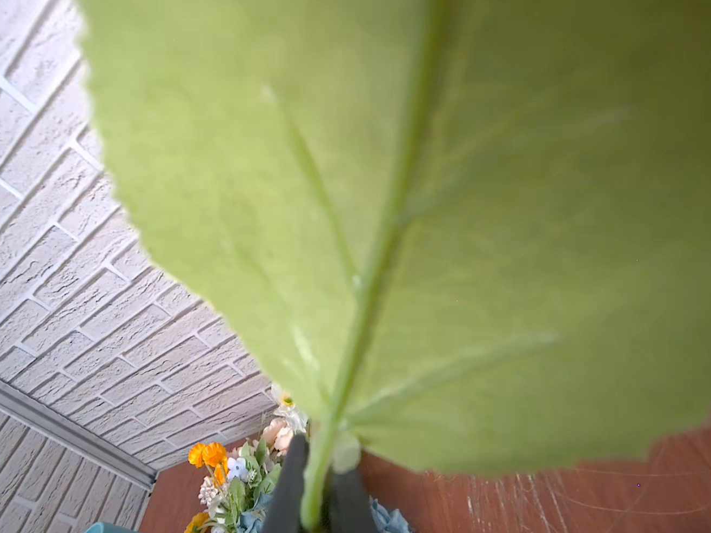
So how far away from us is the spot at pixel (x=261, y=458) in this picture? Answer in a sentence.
Looking through the camera, the spot at pixel (x=261, y=458) is about 0.593 meters away.

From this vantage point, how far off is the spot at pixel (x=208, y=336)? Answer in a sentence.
The distance from the camera to the spot at pixel (x=208, y=336) is 0.620 meters.

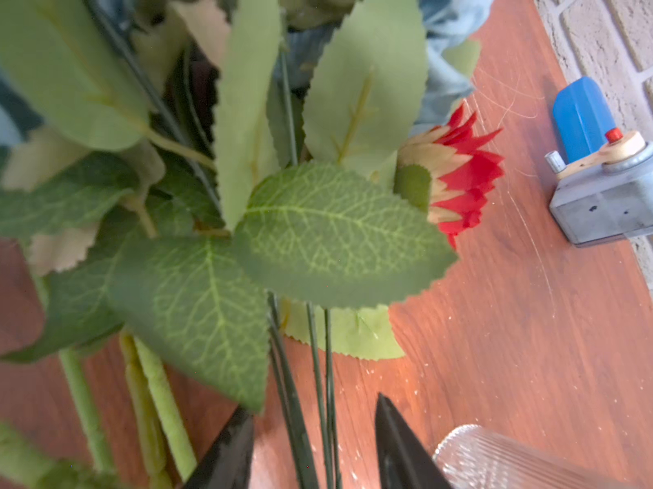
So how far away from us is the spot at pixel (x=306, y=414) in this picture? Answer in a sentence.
Looking through the camera, the spot at pixel (x=306, y=414) is about 0.131 meters away.

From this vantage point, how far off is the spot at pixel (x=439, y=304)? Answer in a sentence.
The distance from the camera to the spot at pixel (x=439, y=304) is 0.190 meters.

